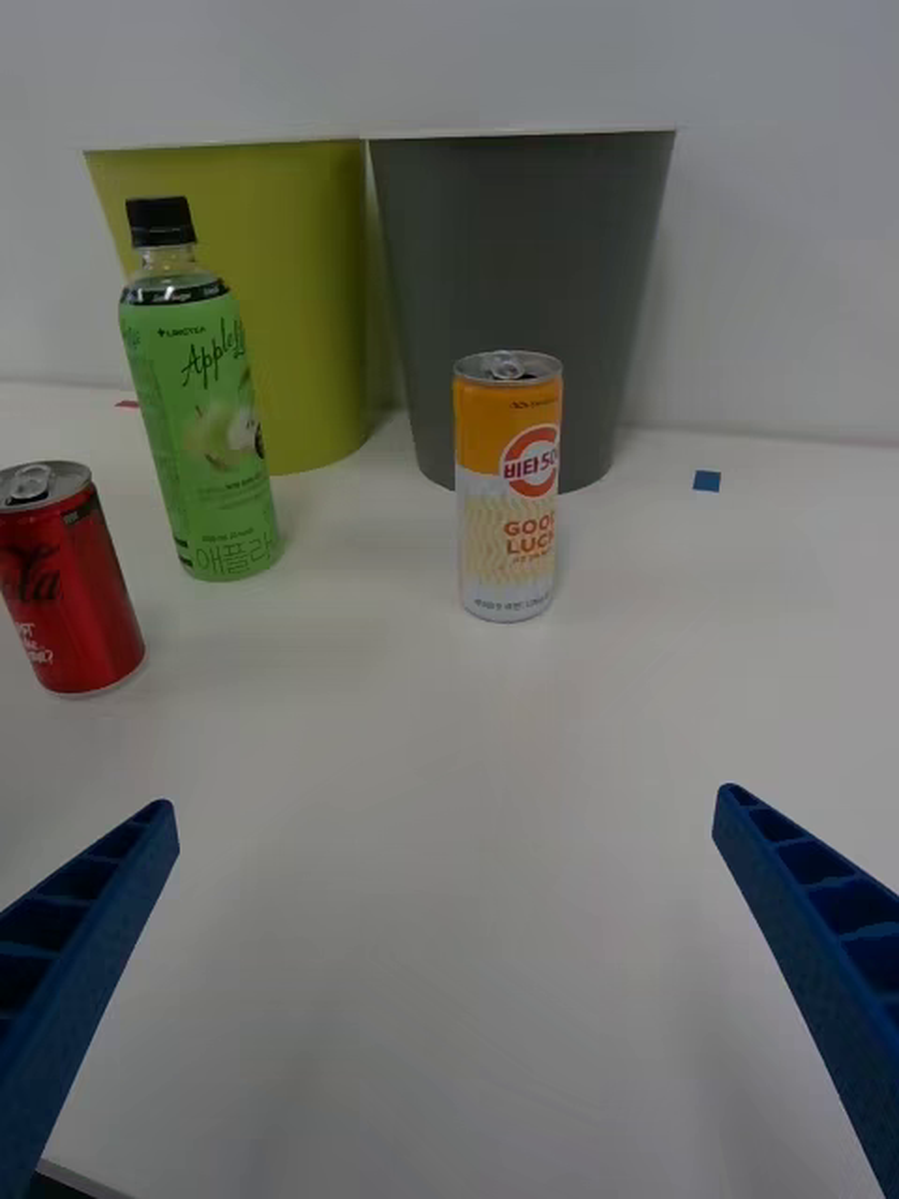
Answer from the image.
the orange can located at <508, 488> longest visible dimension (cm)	13.8
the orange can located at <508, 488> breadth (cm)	5.1
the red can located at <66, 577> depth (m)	0.327
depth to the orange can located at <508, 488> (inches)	14.1
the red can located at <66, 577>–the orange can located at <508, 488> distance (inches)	8.2
